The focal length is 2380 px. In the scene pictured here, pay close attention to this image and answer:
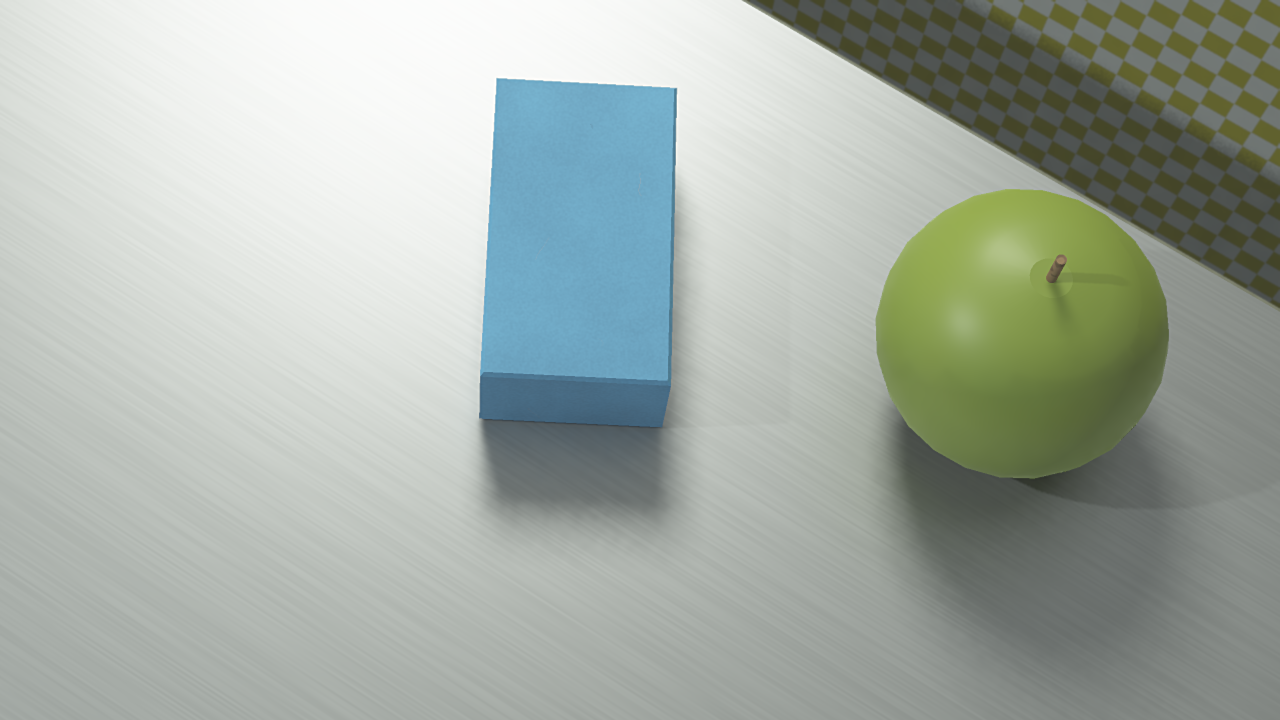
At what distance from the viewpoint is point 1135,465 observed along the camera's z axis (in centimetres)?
59.5

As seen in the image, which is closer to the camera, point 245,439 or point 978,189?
point 245,439

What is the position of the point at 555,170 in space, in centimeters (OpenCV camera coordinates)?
(-2.1, -4.6, 58.3)

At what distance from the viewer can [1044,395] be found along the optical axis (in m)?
0.54

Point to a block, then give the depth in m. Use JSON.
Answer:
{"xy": [580, 254], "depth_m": 0.574}

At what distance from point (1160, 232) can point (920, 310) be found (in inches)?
24.13

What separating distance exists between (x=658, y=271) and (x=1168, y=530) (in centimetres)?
14.2

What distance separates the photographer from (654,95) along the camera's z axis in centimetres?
59.3

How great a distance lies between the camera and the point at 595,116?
0.59m

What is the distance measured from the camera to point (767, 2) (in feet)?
3.82

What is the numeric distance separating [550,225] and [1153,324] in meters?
0.14

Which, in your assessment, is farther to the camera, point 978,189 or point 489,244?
point 978,189

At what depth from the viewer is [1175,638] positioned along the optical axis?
1.897 feet

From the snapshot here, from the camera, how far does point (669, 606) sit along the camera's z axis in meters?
0.57

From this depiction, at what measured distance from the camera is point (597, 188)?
1.908 feet

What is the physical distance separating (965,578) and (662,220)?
114 millimetres

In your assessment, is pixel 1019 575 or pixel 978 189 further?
pixel 978 189

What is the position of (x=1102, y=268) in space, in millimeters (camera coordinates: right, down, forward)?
(106, -21, 546)
